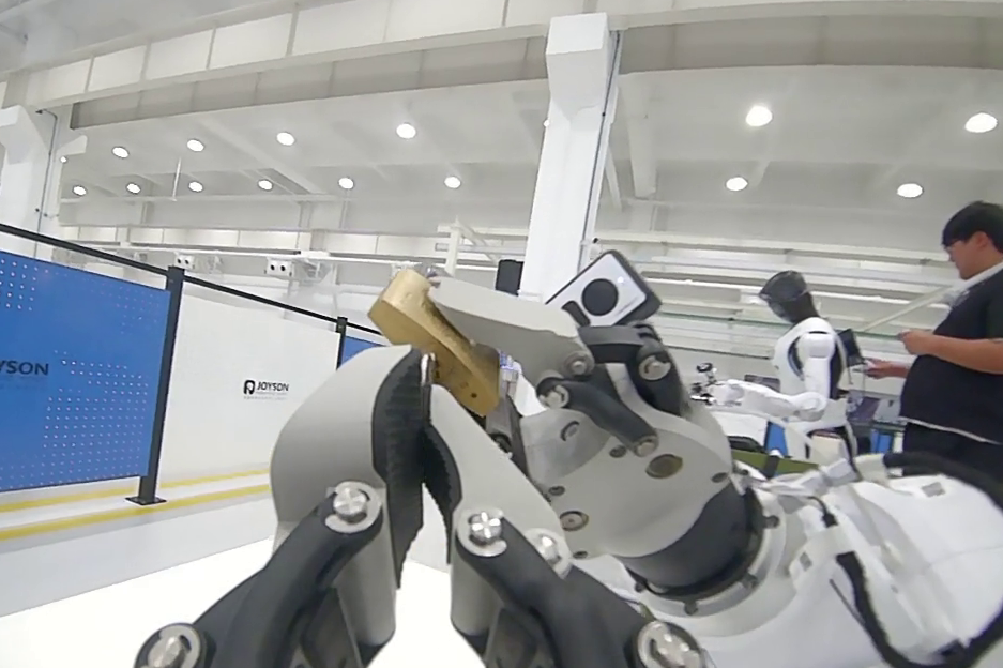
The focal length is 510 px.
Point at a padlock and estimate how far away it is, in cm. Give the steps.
Position in the image: (437, 343)
Endpoints: (386, 287), (498, 399)
Size in pixels = √((498 − 386)² + (399 − 287)²) = 158 px
Physical size ≈ 4.6 cm
Depth = focal length × physical size / size in pixels = 510 × 4.6 / 158 = 14.8 cm
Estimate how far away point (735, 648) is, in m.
0.211
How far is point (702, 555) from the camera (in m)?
0.192
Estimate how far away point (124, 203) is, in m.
7.014
